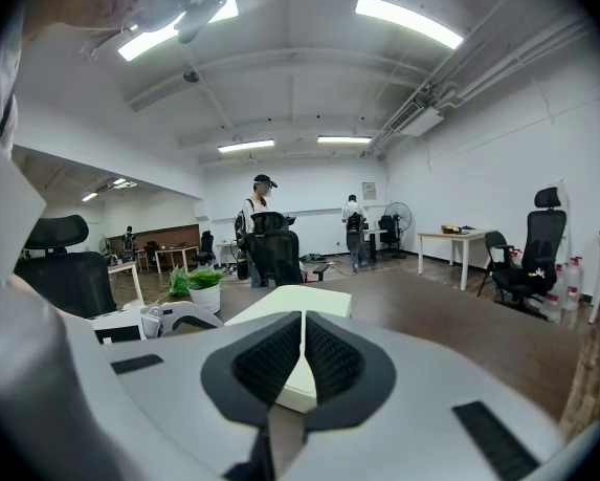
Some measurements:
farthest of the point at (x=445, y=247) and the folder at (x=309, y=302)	The point at (x=445, y=247).
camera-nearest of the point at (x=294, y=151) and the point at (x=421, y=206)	The point at (x=421, y=206).
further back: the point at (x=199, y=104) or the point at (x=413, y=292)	The point at (x=199, y=104).
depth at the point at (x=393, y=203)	4.05 meters.
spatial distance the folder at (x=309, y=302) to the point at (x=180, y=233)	5.62 meters.
